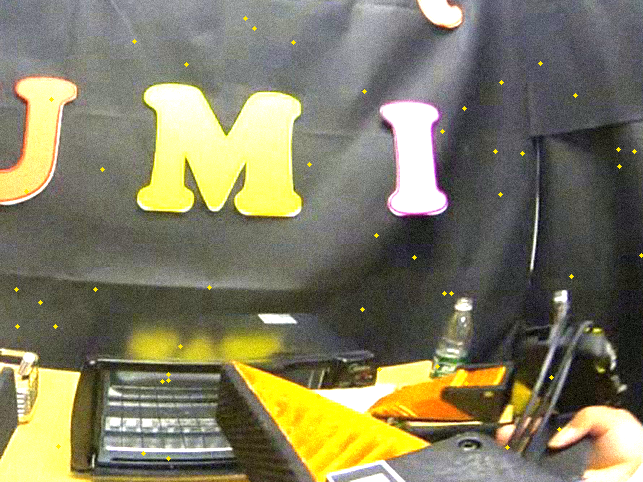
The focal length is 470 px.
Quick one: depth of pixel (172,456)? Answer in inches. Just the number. 18.8
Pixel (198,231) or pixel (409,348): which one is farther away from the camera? pixel (409,348)
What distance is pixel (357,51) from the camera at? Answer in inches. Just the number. 39.6
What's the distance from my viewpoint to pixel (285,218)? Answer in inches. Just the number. 37.9
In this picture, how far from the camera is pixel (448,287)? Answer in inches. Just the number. 45.2
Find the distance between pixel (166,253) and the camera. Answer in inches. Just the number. 33.8
